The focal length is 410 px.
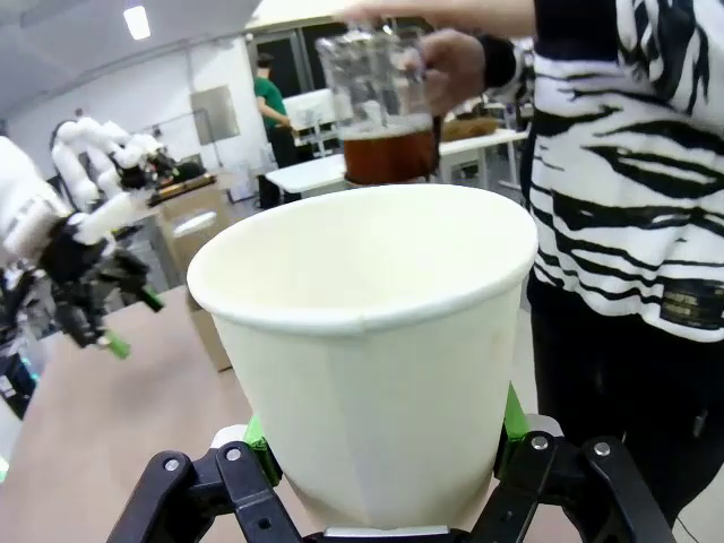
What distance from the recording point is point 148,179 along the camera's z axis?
80.47 inches

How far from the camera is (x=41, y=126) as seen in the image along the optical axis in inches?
176.74

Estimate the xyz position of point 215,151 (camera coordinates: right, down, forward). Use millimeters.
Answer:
(-2246, -1972, 5837)

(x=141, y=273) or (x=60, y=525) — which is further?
(x=141, y=273)

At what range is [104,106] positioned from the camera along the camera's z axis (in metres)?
4.907

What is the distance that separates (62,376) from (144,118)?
19.645 feet

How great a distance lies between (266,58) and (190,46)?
2473 mm

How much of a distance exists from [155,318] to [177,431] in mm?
355

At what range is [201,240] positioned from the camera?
0.547m

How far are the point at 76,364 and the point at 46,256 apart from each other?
1.090ft

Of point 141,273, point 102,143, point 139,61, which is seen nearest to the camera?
point 141,273

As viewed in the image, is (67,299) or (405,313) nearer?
(405,313)

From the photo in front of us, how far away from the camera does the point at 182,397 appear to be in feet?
1.588

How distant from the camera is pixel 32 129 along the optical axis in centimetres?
442.6

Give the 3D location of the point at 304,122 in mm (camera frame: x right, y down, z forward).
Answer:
(-700, -1916, 4754)

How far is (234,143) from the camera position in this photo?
593.1 cm

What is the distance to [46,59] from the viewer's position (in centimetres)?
290.0

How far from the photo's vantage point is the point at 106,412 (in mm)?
476

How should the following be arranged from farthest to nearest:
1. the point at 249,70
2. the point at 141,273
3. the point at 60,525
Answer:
the point at 249,70
the point at 141,273
the point at 60,525

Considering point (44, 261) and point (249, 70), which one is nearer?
point (44, 261)

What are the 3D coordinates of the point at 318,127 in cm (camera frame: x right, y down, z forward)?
(-55.3, -192.6, 495.0)

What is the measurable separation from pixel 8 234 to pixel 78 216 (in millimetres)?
97

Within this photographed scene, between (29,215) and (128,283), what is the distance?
0.169 metres
